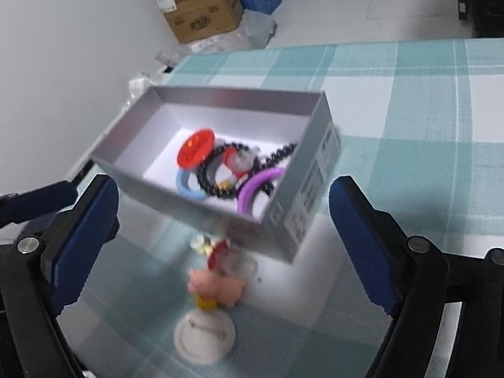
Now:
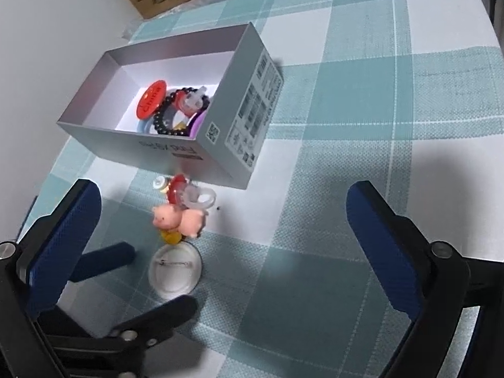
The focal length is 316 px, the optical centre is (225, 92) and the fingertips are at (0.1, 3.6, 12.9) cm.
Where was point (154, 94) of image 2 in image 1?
[200, 144]
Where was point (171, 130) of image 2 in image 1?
[214, 187]
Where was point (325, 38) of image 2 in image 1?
[386, 111]
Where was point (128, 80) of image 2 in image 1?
[171, 121]
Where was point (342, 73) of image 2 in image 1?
[402, 153]
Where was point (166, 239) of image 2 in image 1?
[201, 304]
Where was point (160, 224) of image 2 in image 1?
[197, 289]
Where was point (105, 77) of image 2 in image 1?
[146, 113]
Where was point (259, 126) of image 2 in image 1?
[314, 201]
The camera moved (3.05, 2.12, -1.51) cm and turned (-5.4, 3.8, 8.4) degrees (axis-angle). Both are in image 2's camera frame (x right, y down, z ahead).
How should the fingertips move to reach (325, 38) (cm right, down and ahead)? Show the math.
Match in image 1: (386, 111)
Lens distortion: too large to triangulate
Estimated depth ≈ 25.7 cm
Right of the camera ≈ 8.5 cm
Down from the camera ≈ -4.7 cm
From the fingertips = (right, down, depth) - fingertips = (8.5, -4.7, 25.7) - (0.1, 3.6, 12.9) = (8.4, -8.3, 12.8) cm
Would the fingertips close on that exact spot? no
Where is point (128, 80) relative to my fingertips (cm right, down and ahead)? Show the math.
Match in image 1: (171, 121)
Lens distortion: too large to triangulate
Estimated depth ≈ 33.7 cm
Right of the camera ≈ -10.6 cm
Down from the camera ≈ -1.3 cm
From the fingertips = (right, down, depth) - fingertips = (-10.6, -1.3, 33.7) - (0.1, 3.6, 12.9) = (-10.7, -4.9, 20.8) cm
Would the fingertips close on that exact spot? no
